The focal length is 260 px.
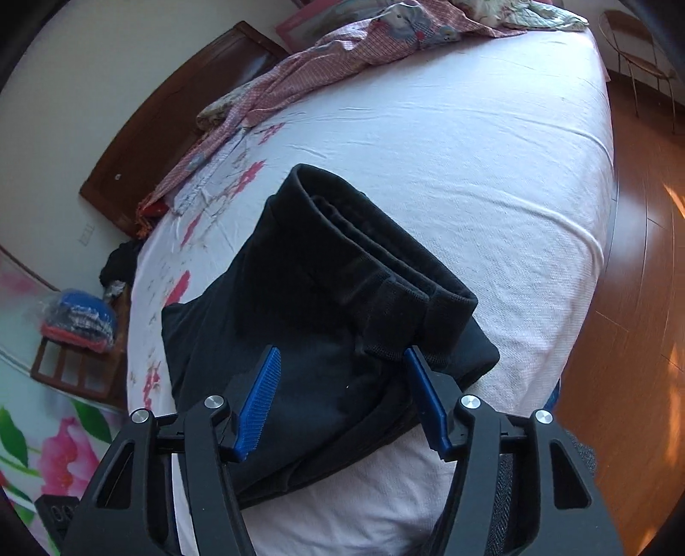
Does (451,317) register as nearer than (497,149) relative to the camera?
Yes

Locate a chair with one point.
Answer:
(634,55)

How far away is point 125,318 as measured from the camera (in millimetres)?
954

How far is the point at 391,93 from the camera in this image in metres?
0.382

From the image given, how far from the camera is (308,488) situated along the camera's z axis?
169 millimetres

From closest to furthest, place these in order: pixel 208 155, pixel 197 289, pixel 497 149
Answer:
pixel 497 149 → pixel 197 289 → pixel 208 155

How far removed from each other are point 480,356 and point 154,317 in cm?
65.6

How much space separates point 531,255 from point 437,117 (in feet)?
0.762

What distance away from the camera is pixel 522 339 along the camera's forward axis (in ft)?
0.455

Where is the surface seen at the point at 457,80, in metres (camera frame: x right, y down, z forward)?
(0.185, -0.333, 0.296)

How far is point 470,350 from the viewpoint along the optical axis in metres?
0.126

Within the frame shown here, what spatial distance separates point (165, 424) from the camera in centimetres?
6.3

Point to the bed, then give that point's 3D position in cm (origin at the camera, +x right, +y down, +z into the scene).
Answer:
(492, 140), at (15.6, -15.3, 21.0)

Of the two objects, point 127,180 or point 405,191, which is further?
point 127,180

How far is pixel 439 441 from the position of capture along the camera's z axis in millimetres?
63

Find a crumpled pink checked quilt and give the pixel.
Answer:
(343, 55)

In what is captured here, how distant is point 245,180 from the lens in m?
0.554

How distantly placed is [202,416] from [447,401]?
2.96 inches

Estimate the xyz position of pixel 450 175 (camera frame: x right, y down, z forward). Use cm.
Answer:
(10.4, -10.8, 22.3)

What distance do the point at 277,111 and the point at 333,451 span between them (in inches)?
40.23
